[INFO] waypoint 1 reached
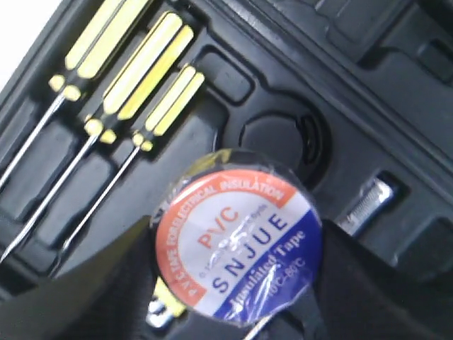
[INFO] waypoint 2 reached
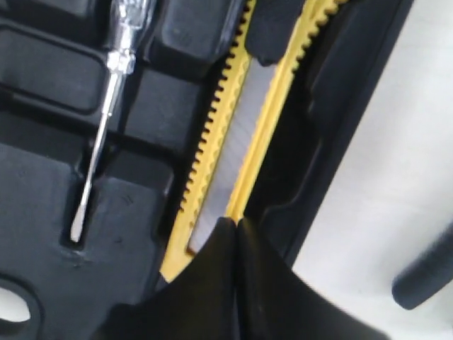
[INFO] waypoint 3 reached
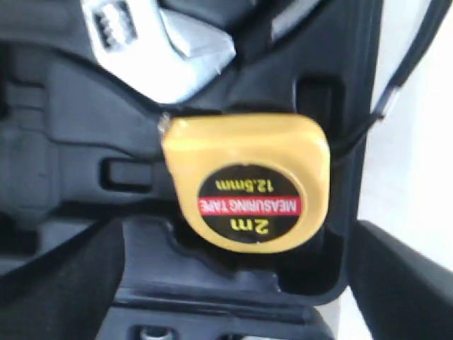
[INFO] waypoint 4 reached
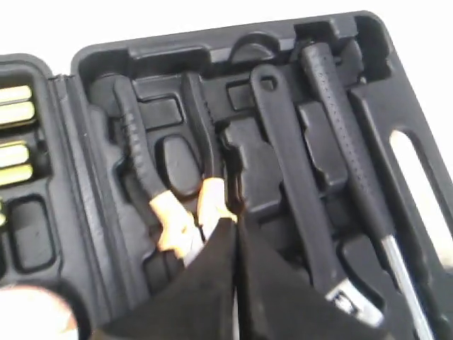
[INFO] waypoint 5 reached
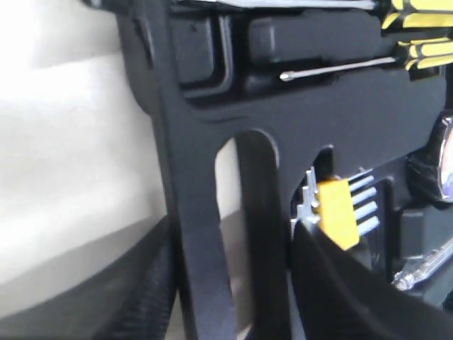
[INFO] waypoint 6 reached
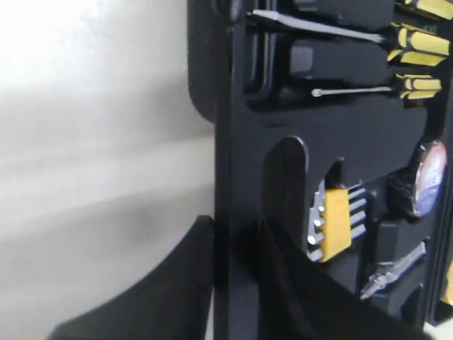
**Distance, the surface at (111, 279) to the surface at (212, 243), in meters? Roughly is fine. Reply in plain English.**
approx 0.11 metres

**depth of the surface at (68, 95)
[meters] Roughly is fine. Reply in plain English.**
0.16 metres.

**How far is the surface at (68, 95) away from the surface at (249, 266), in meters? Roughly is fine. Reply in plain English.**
Roughly 0.11 metres.

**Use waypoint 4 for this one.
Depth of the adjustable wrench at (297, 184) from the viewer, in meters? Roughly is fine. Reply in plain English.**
That's 0.20 metres.

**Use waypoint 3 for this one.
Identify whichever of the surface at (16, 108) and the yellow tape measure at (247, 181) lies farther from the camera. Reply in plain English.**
That's the surface at (16, 108).

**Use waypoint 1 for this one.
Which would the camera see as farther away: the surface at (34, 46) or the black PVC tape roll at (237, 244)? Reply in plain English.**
the surface at (34, 46)

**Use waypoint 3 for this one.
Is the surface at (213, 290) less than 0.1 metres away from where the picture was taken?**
No

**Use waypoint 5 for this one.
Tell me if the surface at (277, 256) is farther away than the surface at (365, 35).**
No

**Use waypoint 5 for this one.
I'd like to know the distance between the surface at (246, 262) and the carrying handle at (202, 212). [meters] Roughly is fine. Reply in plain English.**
The distance is about 0.06 metres.

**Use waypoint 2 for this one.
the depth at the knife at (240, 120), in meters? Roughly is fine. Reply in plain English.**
I'd say 0.13 metres.

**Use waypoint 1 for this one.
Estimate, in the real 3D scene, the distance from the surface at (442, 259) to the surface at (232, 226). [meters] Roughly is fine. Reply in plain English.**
Best guess: 0.16 metres.

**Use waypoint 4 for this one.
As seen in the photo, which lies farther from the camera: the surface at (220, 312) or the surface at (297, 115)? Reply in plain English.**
The surface at (297, 115) is farther.

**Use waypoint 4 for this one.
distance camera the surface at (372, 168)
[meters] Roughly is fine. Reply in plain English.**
0.22 metres.

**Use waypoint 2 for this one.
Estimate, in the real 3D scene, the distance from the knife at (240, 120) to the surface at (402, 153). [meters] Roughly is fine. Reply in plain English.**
It's about 0.07 metres.

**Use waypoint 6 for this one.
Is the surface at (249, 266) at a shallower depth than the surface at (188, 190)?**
Yes

